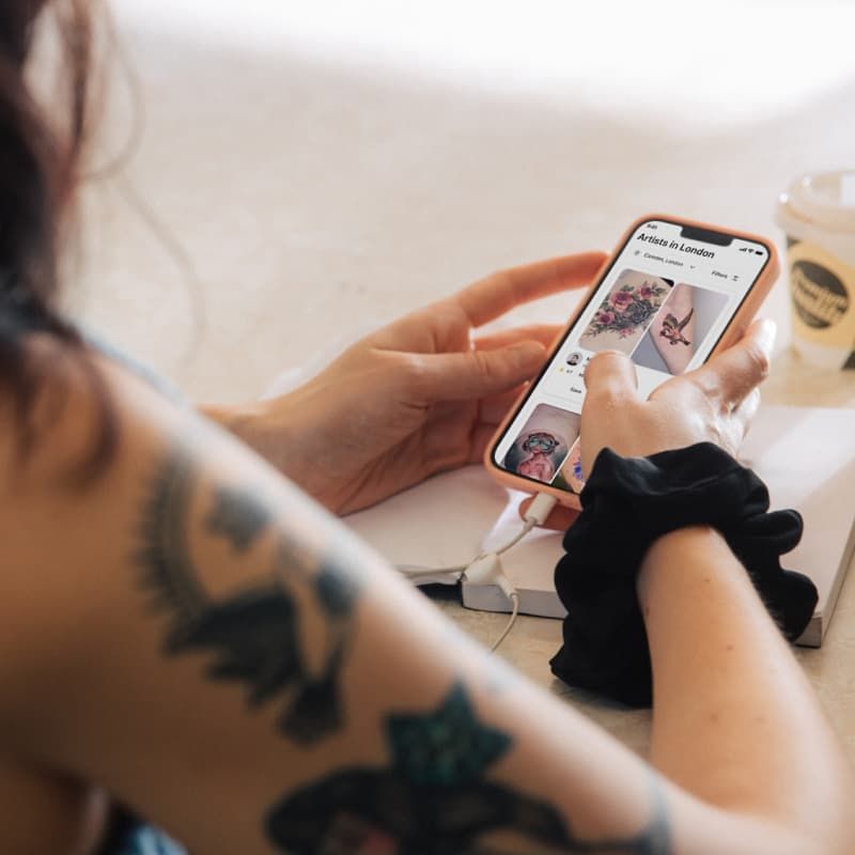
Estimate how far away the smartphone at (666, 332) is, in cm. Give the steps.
Edges: (722, 227), (546, 495)
True size across the view ≈ 14.1 cm
Size in pixels = √((722 - 546)² + (495 - 227)²) = 321 px
Focal length ≈ 2180 px
Depth = focal length · true size / size in pixels = 2180 · 14.1 / 321 = 95.8 cm
